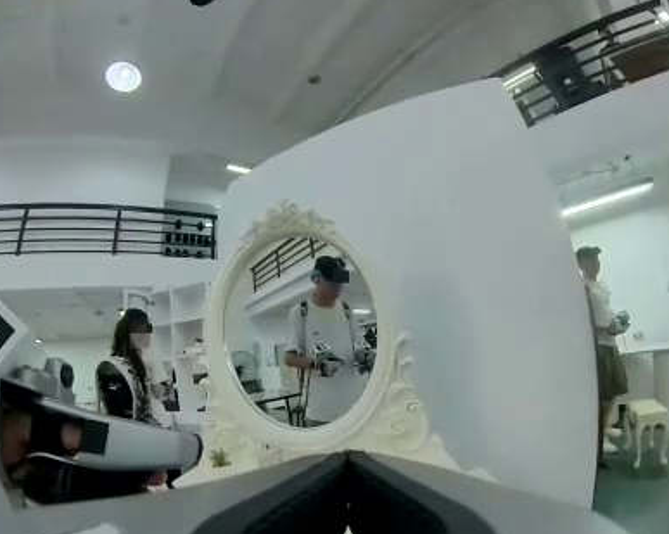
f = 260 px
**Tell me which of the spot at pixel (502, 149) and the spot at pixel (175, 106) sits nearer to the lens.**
spot at pixel (502, 149)

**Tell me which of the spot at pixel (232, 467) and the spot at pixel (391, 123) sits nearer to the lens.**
spot at pixel (232, 467)

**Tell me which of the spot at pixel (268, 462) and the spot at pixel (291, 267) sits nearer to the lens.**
spot at pixel (268, 462)

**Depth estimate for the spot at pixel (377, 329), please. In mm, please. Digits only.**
667

